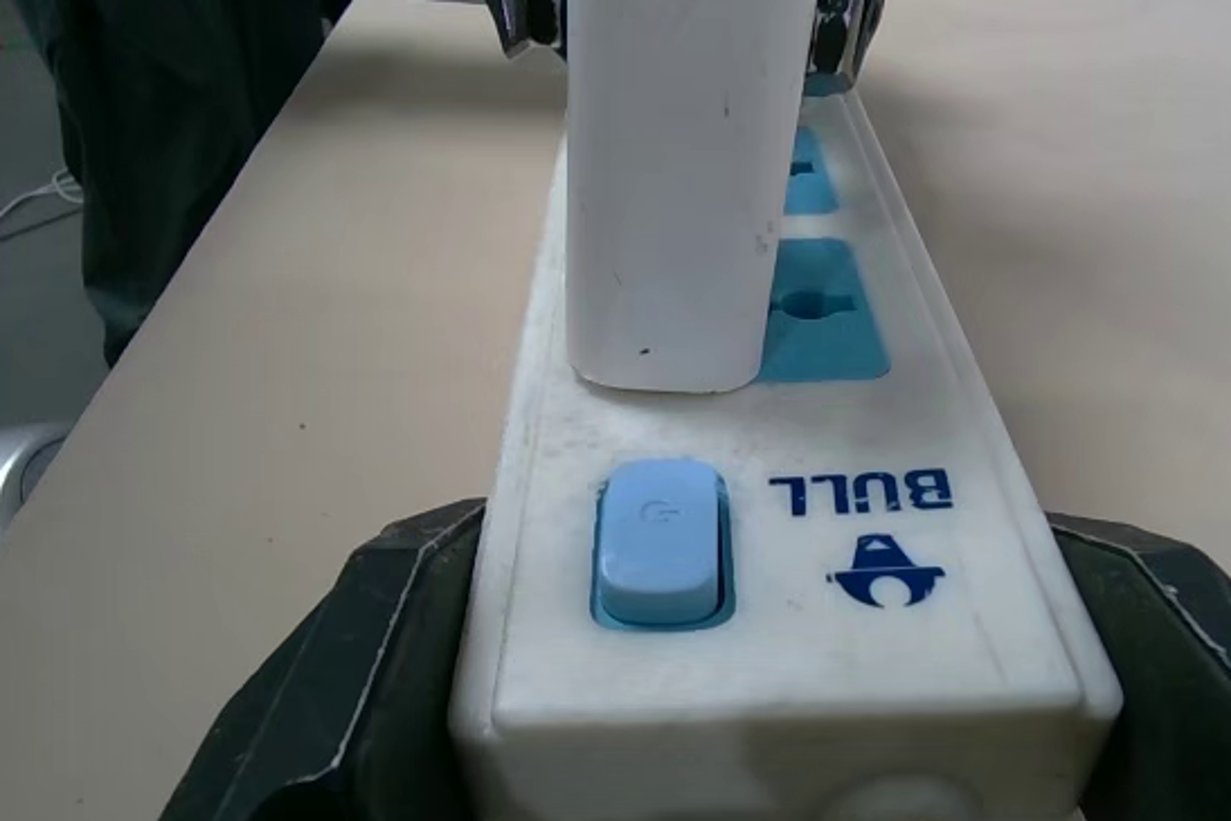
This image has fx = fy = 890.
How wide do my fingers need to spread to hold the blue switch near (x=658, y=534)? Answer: That'd be about 1 cm.
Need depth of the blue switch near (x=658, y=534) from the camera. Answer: 8 cm, roughly.
